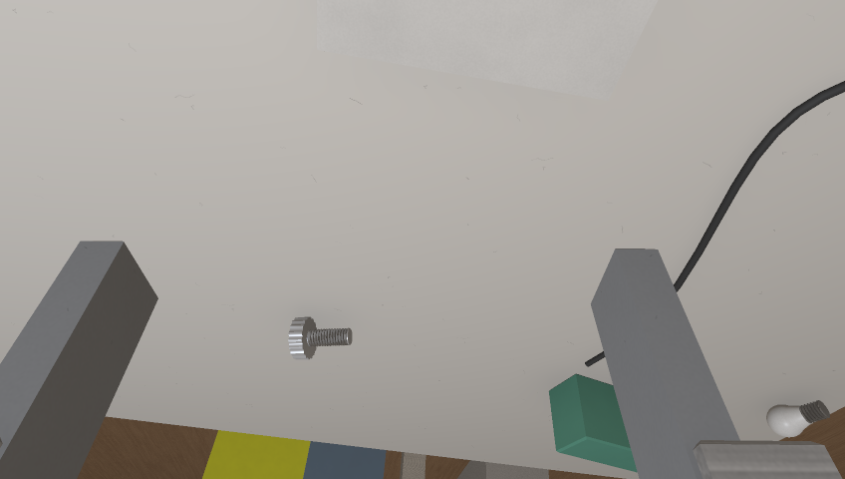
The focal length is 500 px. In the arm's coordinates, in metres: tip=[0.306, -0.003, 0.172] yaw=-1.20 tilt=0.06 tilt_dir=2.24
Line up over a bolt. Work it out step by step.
Bolt: pixel (312, 337)
Spot straight below the gripper: (410, 34)
Error right in the image: about -0.065 m
Error up in the image: about -0.205 m
Image right, in the arm's axes = (cos(yaw), sin(yaw)) = (cos(-1.20), sin(-1.20)) = (0.362, -0.932)
Image up, in the arm's axes = (-sin(yaw), cos(yaw)) = (0.932, 0.362)
Move = error right * image right + error up * image up = -0.065 * (0.362, -0.932) + (-0.205) * (0.932, 0.362) = (-0.215, -0.014) m
New position = tip + move = (0.306, -0.003) + (-0.215, -0.014) = (0.091, -0.017) m
Length of the move = sqrt((-0.215)^2 + (-0.014)^2) = 0.215 m
Already lined up (within 0.02 m)? 0.215 >= 0.02, so no
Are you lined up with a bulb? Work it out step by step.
Bulb: pixel (795, 417)
Spot straight below the gripper: (410, 34)
Error right in the image: about 0.302 m
Error up in the image: about -0.283 m
Image right, in the arm's axes = (cos(yaw), sin(yaw)) = (cos(-1.20), sin(-1.20)) = (0.362, -0.932)
Image up, in the arm's axes = (-sin(yaw), cos(yaw)) = (0.932, 0.362)
Move = error right * image right + error up * image up = 0.302 * (0.362, -0.932) + (-0.283) * (0.932, 0.362) = (-0.154, -0.384) m
New position = tip + move = (0.306, -0.003) + (-0.154, -0.384) = (0.152, -0.387) m
Length of the move = sqrt((-0.154)^2 + (-0.384)^2) = 0.414 m
Lined up (within 0.02 m)? 0.414 >= 0.02, so no
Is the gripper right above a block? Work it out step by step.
Block: pixel (590, 422)
Spot straight below the gripper: (410, 34)
Error right in the image: about 0.135 m
Error up in the image: about -0.264 m
Image right, in the arm's axes = (cos(yaw), sin(yaw)) = (cos(-1.20), sin(-1.20)) = (0.362, -0.932)
Image up, in the arm's axes = (-sin(yaw), cos(yaw)) = (0.932, 0.362)
Move = error right * image right + error up * image up = 0.135 * (0.362, -0.932) + (-0.264) * (0.932, 0.362) = (-0.197, -0.221) m
New position = tip + move = (0.306, -0.003) + (-0.197, -0.221) = (0.109, -0.224) m
Length of the move = sqrt((-0.197)^2 + (-0.221)^2) = 0.296 m
Lined up (within 0.02 m)? 0.296 >= 0.02, so no
